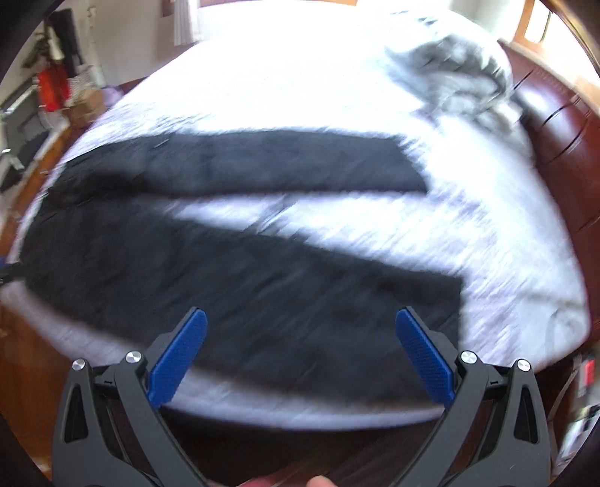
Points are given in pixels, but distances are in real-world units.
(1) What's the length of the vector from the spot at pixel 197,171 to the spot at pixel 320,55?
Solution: 42.9 inches.
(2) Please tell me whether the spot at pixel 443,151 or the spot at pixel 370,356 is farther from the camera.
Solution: The spot at pixel 443,151.
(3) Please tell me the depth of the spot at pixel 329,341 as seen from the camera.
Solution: 9.7 inches.
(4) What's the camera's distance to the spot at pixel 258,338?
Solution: 9.5 inches.
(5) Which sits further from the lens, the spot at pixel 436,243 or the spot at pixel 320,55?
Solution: The spot at pixel 320,55.
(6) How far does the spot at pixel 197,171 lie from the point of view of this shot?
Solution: 14.0 inches.
